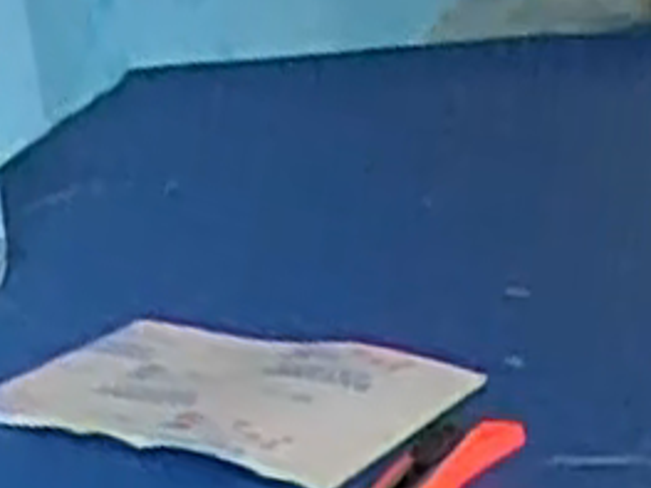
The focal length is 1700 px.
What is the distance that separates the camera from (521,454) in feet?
2.458

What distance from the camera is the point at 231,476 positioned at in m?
0.764

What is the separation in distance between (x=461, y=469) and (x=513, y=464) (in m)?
0.030

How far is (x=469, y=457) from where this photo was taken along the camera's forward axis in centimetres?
73.4

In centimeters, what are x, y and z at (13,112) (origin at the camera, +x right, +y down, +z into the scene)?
(-50.1, -21.0, 273.9)

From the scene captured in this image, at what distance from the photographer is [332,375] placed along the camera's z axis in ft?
2.847

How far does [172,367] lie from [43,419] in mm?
91

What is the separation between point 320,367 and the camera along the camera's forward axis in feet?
2.876

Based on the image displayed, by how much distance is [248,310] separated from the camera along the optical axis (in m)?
1.648

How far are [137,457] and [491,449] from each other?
7.00 inches

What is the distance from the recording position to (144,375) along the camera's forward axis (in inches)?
36.34

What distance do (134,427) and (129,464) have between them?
0.026m

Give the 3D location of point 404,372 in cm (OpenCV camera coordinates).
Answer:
(4.0, 6.5, 86.2)

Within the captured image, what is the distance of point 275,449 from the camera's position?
0.774 metres

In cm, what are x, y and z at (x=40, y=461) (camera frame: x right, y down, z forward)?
(-14.2, 10.9, 84.9)

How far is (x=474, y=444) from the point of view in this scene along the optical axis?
2.397ft

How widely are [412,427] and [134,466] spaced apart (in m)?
0.135
